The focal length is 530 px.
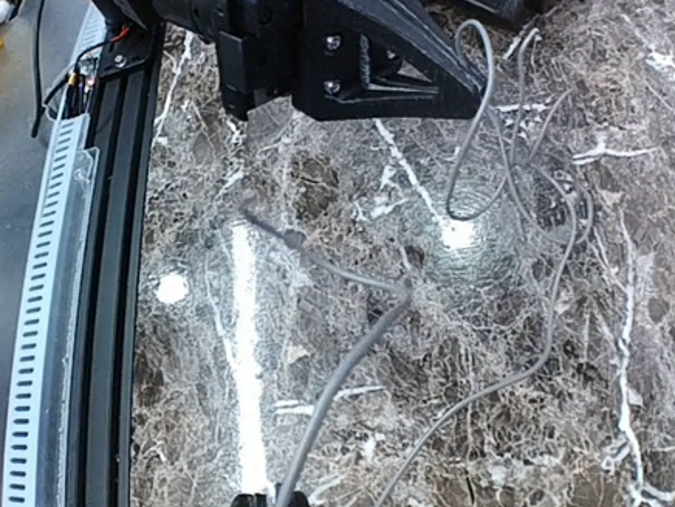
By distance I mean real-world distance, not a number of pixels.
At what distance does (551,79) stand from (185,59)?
34.6 centimetres

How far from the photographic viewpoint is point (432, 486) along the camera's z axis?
0.293 m

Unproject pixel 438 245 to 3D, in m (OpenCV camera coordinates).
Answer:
(0.069, -0.005, 0.356)

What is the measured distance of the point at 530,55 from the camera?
1.329 feet

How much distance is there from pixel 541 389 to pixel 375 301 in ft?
0.399

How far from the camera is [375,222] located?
37.3 centimetres

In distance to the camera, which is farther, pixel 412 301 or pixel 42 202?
pixel 42 202

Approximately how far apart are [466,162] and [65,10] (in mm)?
579

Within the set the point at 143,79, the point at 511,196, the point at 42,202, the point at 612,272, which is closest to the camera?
the point at 612,272

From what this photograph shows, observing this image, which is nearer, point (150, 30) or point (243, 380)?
point (243, 380)

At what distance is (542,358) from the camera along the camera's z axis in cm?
31.0

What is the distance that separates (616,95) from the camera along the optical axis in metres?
0.373

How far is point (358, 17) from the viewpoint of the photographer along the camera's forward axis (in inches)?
7.63

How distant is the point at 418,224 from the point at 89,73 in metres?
0.400

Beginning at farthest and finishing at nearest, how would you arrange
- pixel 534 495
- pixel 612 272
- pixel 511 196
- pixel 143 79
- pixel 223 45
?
1. pixel 143 79
2. pixel 511 196
3. pixel 612 272
4. pixel 534 495
5. pixel 223 45

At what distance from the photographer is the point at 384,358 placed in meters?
0.332

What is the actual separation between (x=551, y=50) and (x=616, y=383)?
27.0 centimetres

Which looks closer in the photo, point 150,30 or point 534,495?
point 534,495

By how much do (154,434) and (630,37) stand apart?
498 millimetres

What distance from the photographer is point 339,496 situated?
30.0 cm

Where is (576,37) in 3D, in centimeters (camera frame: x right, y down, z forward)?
(21.1, -18.1, 40.3)

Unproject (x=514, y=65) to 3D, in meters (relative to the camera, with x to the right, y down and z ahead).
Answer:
(0.149, -0.151, 0.404)

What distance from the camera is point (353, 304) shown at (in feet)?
1.154
